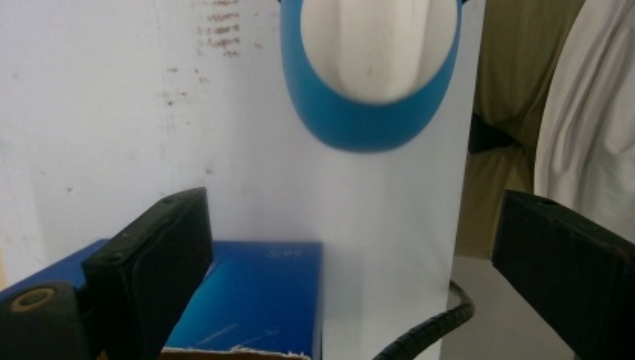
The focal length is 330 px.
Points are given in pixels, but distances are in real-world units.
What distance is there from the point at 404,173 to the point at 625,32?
0.269 m

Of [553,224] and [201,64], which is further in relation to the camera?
[201,64]

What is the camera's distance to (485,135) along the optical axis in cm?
50.4

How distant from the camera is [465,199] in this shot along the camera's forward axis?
454 mm

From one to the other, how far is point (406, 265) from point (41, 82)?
41.5cm

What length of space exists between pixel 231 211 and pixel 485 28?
0.371 m

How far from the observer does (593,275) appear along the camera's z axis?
0.064 m

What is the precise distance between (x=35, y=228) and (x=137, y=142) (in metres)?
0.161

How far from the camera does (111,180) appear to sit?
0.346 meters

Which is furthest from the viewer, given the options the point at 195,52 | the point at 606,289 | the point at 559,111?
the point at 559,111

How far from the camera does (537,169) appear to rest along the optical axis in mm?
405

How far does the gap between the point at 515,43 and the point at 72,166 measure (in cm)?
51.7

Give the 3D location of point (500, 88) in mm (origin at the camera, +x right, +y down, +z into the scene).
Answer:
(236, -118, 422)

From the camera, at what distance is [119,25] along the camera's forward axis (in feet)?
1.022

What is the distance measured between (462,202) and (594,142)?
0.160 m

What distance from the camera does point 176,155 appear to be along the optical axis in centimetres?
33.7

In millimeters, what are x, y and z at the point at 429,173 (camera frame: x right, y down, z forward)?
(112, -6, 330)

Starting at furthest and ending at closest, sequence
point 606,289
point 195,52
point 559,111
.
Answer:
point 559,111
point 195,52
point 606,289

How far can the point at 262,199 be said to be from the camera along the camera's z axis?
0.343 m

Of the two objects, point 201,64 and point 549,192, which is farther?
point 549,192

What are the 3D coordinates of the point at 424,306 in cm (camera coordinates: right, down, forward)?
(11.9, 14.0, 36.4)

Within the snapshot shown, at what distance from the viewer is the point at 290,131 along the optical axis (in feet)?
1.067

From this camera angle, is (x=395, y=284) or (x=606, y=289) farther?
(x=395, y=284)
